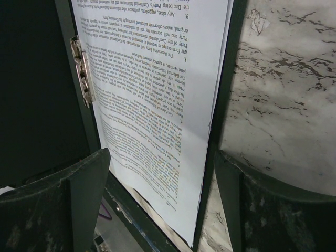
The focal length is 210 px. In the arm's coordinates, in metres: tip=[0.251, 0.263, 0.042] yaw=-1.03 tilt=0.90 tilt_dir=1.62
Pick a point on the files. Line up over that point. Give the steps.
Files: at (152, 105)
Where the gripper would land: (188, 140)
Offset right in the image ≈ -0.046 m
Offset up in the image ≈ 0.017 m
Image right, in the arm's axes = (cos(yaw), sin(yaw)) = (cos(-1.03), sin(-1.03)) = (0.515, -0.857)
Image up, in the arm's axes = (-sin(yaw), cos(yaw)) = (0.857, 0.515)
Move = offset right * image right + offset up * image up = -0.046 * (0.515, -0.857) + 0.017 * (0.857, 0.515) = (-0.009, 0.048) m
Target = tip + move = (0.251, 0.263) + (-0.009, 0.048) = (0.242, 0.311) m
Length of the move = sqrt((-0.009)^2 + 0.048^2) = 0.049 m
Already lined up (within 0.02 m)? 0.049 >= 0.02, so no
